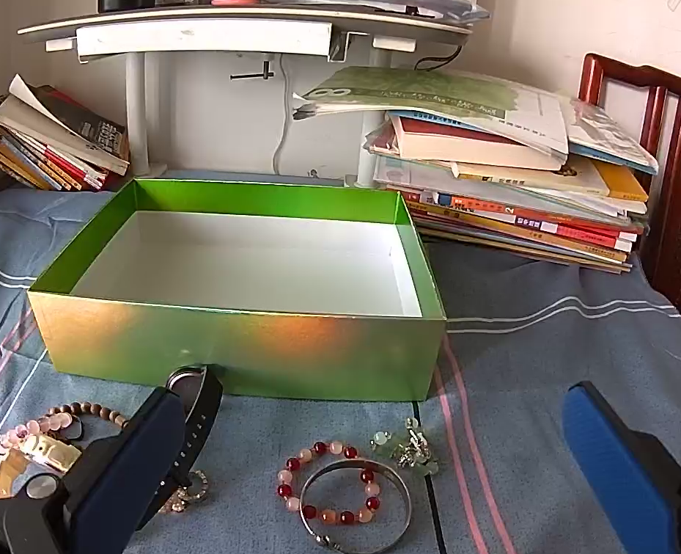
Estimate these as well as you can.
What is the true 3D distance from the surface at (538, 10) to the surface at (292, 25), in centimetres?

About 44.4 cm.

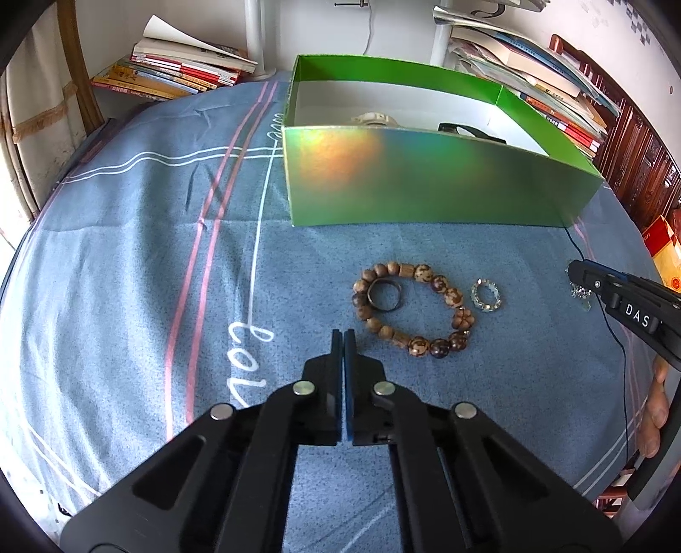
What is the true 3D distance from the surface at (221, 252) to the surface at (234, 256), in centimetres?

About 1.1 cm.

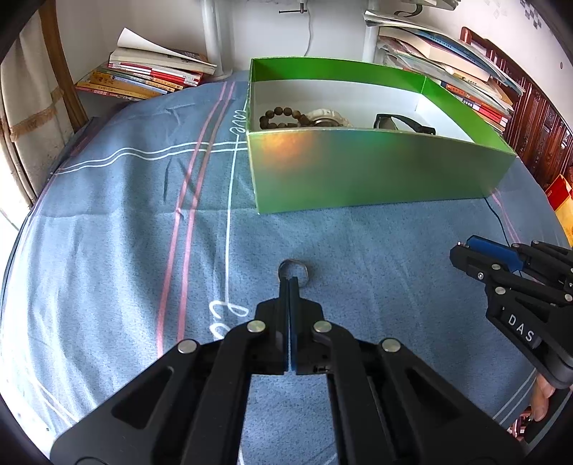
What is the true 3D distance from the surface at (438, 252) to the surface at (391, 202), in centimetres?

About 6.0 cm.

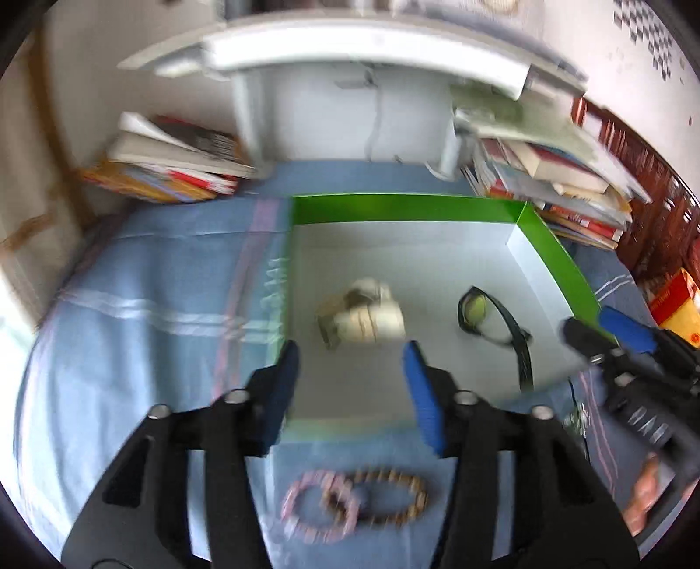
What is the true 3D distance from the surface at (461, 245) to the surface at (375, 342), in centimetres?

About 17.0 cm.

